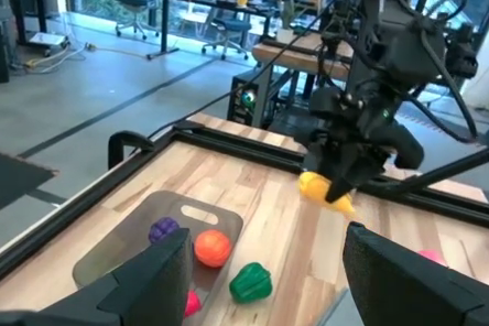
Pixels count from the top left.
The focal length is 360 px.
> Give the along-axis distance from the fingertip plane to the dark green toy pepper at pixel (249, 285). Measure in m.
Approx. 0.280m.
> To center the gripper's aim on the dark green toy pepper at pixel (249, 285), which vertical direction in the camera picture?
Down, in the camera frame.
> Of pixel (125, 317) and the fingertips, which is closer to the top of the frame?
The fingertips are nearer the top of the frame than pixel (125, 317).
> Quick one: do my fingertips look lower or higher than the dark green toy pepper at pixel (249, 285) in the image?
In the image, the fingertips appear higher than the dark green toy pepper at pixel (249, 285).
